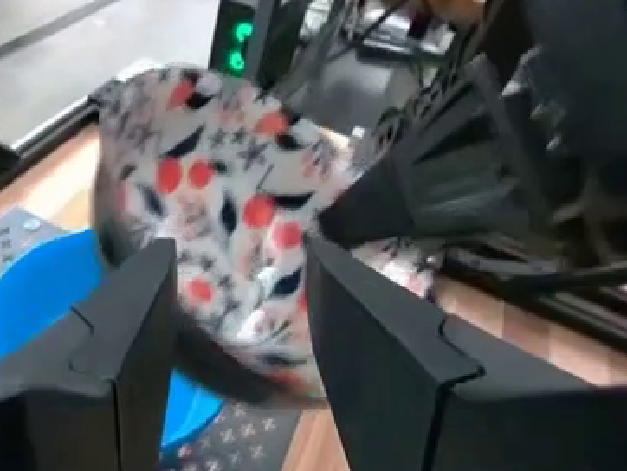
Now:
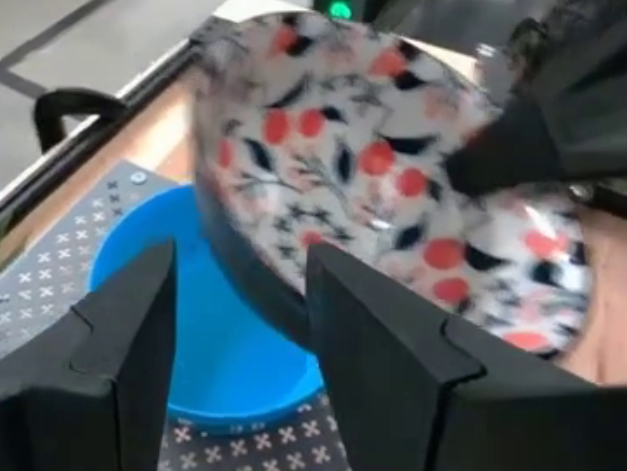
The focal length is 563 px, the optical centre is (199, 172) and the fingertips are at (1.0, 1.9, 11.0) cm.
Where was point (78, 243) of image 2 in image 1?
out of view
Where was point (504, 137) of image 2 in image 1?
[367, 195]
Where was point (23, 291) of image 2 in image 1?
out of view
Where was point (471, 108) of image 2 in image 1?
[342, 170]
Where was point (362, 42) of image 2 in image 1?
[251, 103]
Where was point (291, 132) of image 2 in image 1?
[182, 182]
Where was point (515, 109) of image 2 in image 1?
[376, 172]
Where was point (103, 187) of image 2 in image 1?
out of view
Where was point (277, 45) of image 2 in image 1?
[175, 98]
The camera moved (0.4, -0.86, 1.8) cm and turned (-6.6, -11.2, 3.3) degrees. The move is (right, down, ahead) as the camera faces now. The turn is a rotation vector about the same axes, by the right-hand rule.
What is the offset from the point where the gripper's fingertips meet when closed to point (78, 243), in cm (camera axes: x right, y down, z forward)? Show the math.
In image 1: out of view, so can't triangulate
Depth: about 32.7 cm
Right of the camera = (x - centre x) * depth / focal length = (78 - 199) * 32.7 / 563 = -7.0 cm
Down from the camera = (y - centre y) * depth / focal length = (243 - 172) * 32.7 / 563 = 4.1 cm
From the fingertips = (right, down, depth) - fingertips = (-7.0, 4.1, 32.7) - (1.0, 1.9, 11.0) = (-8.0, 2.2, 21.7) cm
Would the fingertips close on that exact spot? no
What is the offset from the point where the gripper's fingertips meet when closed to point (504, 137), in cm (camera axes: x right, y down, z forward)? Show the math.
In image 1: (367, 195)
Lens distortion: small
Without the rotation = (367, 195) rotated by (6.6, 11.2, -3.3) degrees = (496, 115)
Shift in y = 115 - 137 = -22 px
Pixels from centre = 115 - 172 = -57 px
Depth = (focal length * move down - pixels from centre * move ahead) / shift = (563 * (-0.86) - (-57) * 1.8) / (-22) = (-484.18 - (-102.6)) / (-22) = -381.58 / (-22) = 17.3 cm
Right of the camera = (x - centre x) * depth / focal length = (504 - 199) * 17.3 / 563 = 9.4 cm
Down from the camera = (y - centre y) * depth / focal length = (137 - 172) * 17.3 / 563 = -1.1 cm
From the fingertips = (right, down, depth) - fingertips = (9.4, -1.1, 17.3) - (1.0, 1.9, 11.0) = (8.4, -3.0, 6.3) cm
Would the fingertips close on that exact spot? no
